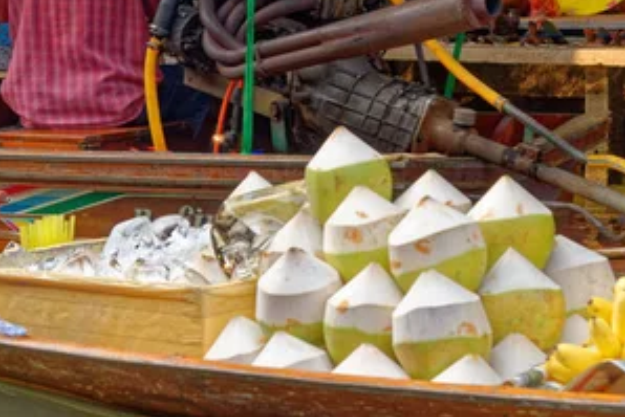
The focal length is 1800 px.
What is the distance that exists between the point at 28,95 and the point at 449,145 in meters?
1.74

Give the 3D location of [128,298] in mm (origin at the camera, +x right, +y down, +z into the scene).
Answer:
(-403, 198, 3959)

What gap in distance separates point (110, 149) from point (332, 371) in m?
2.65

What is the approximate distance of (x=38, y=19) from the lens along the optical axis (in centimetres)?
628

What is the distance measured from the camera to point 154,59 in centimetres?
587

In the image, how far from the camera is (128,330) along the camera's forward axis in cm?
398

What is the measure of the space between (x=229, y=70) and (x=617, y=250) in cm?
139

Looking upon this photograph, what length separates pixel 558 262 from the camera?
373 cm

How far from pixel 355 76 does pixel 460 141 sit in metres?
0.43

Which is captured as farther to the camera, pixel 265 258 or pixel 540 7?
pixel 540 7

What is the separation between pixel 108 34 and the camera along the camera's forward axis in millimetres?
6221

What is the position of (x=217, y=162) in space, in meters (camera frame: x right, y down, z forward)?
(-0.28, -0.14, 5.31)

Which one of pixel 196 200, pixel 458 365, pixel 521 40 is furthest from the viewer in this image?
pixel 521 40

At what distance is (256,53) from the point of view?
5491 mm

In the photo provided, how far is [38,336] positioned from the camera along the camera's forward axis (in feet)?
13.7

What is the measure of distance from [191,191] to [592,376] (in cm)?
228

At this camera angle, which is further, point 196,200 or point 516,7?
point 516,7

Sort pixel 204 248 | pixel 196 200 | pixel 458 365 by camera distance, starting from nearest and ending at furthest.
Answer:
pixel 458 365 < pixel 204 248 < pixel 196 200

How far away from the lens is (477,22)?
16.3 feet

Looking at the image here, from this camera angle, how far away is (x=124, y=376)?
3819 mm

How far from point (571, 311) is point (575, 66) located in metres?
4.34

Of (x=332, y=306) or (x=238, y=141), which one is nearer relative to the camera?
(x=332, y=306)

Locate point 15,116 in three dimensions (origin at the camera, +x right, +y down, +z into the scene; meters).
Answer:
(-1.21, -0.38, 7.31)
